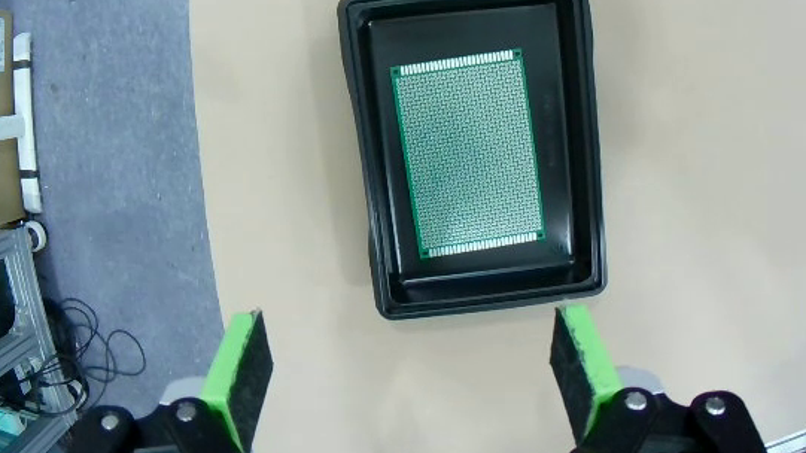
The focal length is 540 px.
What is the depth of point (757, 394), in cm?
34.9
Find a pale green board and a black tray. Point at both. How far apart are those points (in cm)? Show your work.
Pale green board: pixel (465, 155), depth: about 32.4 cm
Black tray: pixel (367, 164), depth: about 29.4 cm
Offset across the image: about 5.7 cm
Depth offset = 32.4 - 29.4 = 3.0 cm
Total distance = sqrt(offset across the image^2 + depth offset^2) = sqrt(5.7^2 + 3.0^2) = 6.4 cm
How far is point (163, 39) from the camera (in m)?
1.16
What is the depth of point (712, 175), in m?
0.33
